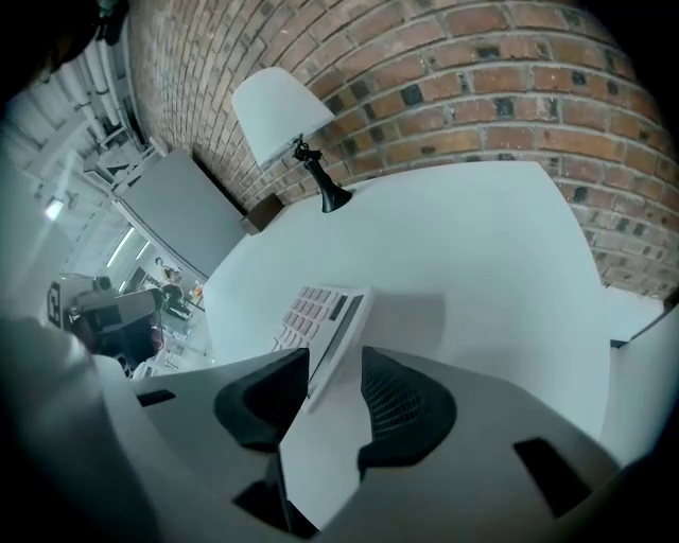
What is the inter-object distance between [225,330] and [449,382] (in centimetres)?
42.5

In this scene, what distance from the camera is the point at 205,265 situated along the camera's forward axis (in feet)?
2.838

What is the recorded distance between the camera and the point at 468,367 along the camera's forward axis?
0.099 m

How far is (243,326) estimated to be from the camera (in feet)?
0.966

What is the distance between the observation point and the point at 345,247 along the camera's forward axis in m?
0.288

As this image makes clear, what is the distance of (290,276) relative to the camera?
32.3cm

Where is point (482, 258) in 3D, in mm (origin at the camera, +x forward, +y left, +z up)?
(146, -165, 9)

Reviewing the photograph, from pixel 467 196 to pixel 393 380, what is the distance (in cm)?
29.0

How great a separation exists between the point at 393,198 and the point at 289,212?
48.5 cm

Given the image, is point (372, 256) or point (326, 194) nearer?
point (372, 256)

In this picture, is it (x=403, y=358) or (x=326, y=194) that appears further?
(x=326, y=194)

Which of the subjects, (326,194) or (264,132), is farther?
(326,194)

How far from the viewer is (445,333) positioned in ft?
0.416

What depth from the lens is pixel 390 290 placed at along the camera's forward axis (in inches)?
7.42

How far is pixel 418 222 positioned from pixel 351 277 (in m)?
0.138

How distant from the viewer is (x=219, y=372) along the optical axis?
5.0cm

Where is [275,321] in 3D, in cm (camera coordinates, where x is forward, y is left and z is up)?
(25.4, 10.5, -9.4)

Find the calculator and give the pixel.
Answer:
(319, 317)
